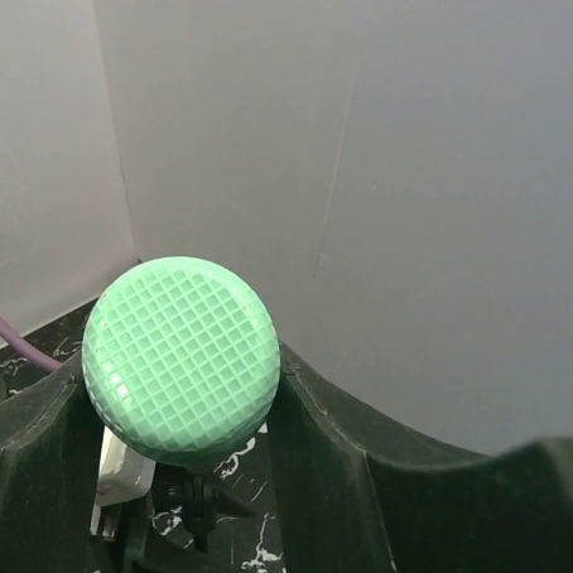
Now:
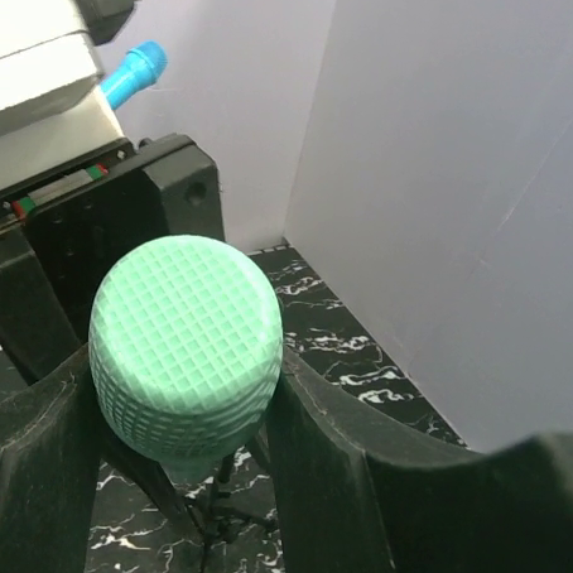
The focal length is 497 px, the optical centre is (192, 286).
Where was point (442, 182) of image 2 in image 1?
[257, 176]
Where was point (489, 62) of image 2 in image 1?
[255, 33]
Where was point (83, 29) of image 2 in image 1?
moved
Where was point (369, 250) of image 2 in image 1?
[217, 260]
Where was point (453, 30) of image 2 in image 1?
[210, 4]
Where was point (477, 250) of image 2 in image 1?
[314, 244]
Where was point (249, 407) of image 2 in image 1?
moved
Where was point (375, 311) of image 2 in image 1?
hidden
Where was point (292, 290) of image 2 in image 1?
hidden
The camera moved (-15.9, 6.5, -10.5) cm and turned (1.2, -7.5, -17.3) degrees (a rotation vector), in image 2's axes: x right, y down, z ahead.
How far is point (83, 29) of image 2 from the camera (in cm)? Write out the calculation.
Same point in image 1: it moved, so can't triangulate
Estimated depth ≈ 10.8 cm
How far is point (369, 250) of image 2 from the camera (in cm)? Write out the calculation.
Same point in image 1: (217, 260)
Lens distortion: small
Corrected for the turn = (217, 260) rotated by (-1.2, 7.5, 17.3) degrees = (287, 289)
Parallax in x = 287 − 369 = -82 px
Pixels from centre = 287 − 192 = 95 px
Depth = (focal length × move right − pixels from centre × move ahead) ÷ parallax = (497 × (-15.9) − 95 × (-10.5)) ÷ (-82) = (-7902.3 − (-997.5)) ÷ (-82) = -6904.8 ÷ (-82) = 84.2 cm
